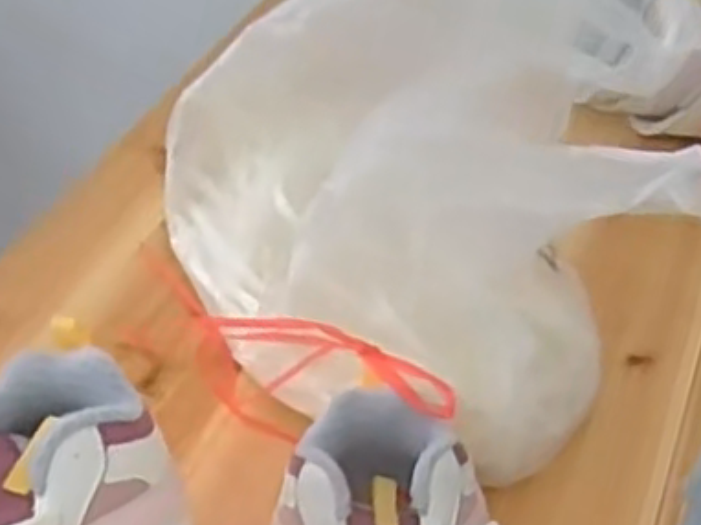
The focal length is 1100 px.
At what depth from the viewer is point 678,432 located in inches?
21.14

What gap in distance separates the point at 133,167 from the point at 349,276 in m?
0.24

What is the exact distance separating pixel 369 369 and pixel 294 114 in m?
0.19

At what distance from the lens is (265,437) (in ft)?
1.75

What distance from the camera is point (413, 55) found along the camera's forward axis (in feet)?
1.89

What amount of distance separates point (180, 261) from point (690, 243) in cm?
30.0

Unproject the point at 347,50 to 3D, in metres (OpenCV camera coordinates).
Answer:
(-0.001, -0.108, 0.582)

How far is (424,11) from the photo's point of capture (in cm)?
56.9

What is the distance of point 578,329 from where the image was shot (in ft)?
1.77

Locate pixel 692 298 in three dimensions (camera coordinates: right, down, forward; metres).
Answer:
(0.195, 0.020, 0.617)

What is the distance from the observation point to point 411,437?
1.533 feet

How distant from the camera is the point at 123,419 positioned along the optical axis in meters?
0.39

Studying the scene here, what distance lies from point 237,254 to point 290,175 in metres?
0.05

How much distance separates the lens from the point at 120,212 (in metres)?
0.66

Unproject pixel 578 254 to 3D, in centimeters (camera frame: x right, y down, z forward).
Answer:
(13.3, -0.5, 63.5)

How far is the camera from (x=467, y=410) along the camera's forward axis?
485mm
